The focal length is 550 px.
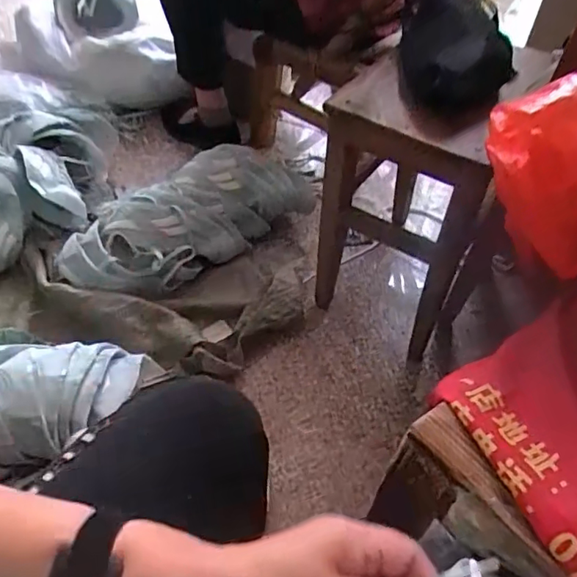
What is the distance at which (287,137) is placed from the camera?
131.3 cm

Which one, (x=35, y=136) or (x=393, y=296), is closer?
(x=393, y=296)

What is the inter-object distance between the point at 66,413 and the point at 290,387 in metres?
0.371

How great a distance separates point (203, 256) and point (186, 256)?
38 mm

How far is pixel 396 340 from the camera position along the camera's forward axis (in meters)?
0.976

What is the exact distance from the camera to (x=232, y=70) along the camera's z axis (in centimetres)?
125.3

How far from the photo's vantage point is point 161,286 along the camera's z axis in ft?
3.231

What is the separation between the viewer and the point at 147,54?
1.328m

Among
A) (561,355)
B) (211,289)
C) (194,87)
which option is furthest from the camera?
(194,87)

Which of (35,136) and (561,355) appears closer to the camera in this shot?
(561,355)

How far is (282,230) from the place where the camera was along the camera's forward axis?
3.742 ft

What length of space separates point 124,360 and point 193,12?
0.777m

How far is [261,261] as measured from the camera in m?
1.063

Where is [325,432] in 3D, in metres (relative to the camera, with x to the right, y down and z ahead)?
(0.059, 0.230, 0.876)

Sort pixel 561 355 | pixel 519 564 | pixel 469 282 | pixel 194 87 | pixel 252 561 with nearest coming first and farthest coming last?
pixel 252 561
pixel 519 564
pixel 561 355
pixel 469 282
pixel 194 87

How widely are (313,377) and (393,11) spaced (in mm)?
608

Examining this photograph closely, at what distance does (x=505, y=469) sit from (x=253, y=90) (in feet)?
3.538

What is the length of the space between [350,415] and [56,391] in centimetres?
45.1

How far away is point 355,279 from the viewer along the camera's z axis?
1.076 meters

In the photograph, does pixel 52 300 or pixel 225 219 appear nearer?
pixel 52 300

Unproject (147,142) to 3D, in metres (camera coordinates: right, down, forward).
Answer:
(-0.369, -0.380, 1.432)

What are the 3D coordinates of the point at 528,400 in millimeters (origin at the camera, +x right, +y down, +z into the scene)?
(167, 78, 383)

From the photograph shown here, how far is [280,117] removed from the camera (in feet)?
4.079
